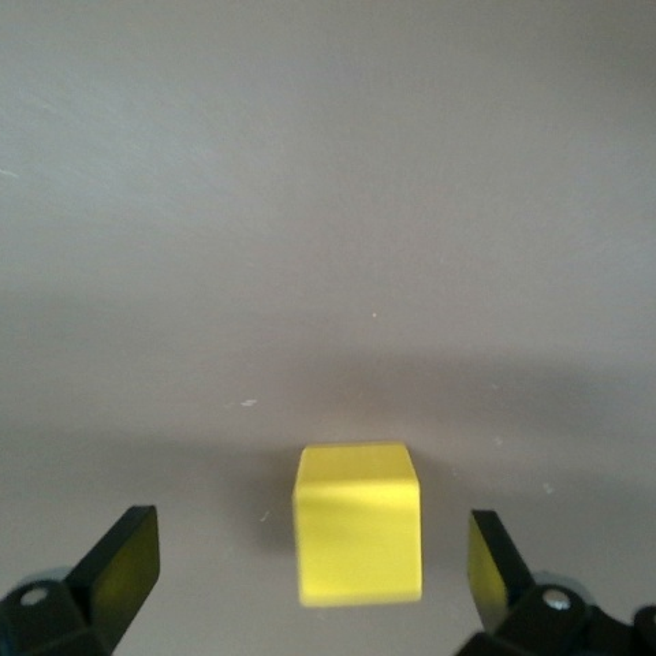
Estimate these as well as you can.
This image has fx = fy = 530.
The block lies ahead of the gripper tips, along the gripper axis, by 0.05m.
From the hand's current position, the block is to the right.
